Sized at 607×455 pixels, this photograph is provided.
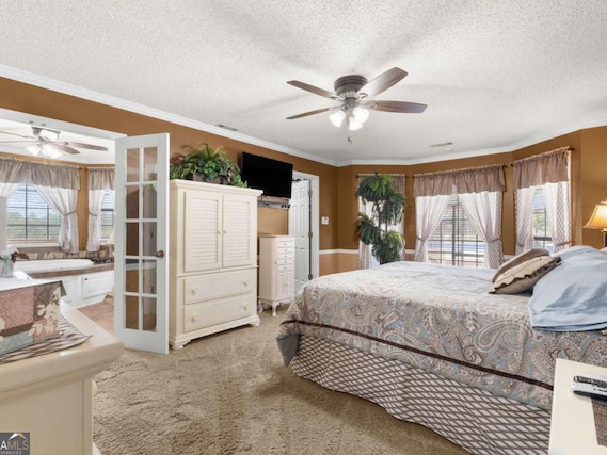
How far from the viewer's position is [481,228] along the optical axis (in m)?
4.89

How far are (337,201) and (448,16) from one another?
412 centimetres

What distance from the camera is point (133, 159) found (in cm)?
301

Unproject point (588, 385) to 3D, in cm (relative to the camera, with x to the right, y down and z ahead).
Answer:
(75, 42, 82)

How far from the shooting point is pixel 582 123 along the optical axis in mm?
3629

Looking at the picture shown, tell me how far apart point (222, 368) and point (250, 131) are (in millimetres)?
2890

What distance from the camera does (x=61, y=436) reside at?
2.38 feet

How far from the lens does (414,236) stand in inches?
217

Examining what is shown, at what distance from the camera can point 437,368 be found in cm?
172

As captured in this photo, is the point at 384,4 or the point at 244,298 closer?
the point at 384,4

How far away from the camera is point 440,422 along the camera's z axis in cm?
174

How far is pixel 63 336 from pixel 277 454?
131 centimetres

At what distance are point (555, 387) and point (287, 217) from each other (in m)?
4.66

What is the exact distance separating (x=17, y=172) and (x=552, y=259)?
302 inches

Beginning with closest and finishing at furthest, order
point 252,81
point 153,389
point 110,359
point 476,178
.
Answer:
point 110,359 < point 153,389 < point 252,81 < point 476,178

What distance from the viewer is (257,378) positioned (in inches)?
95.0

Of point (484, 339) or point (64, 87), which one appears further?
point (64, 87)

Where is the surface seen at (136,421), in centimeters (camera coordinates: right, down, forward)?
(-102, 119, 188)

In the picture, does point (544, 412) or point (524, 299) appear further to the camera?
point (524, 299)

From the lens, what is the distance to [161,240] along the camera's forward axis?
2876 millimetres

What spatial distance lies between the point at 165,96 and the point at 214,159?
785 millimetres

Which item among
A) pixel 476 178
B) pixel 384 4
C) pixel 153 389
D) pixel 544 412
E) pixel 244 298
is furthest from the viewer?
pixel 476 178

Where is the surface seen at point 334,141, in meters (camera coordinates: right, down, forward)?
(0.46, -1.28, 4.55)
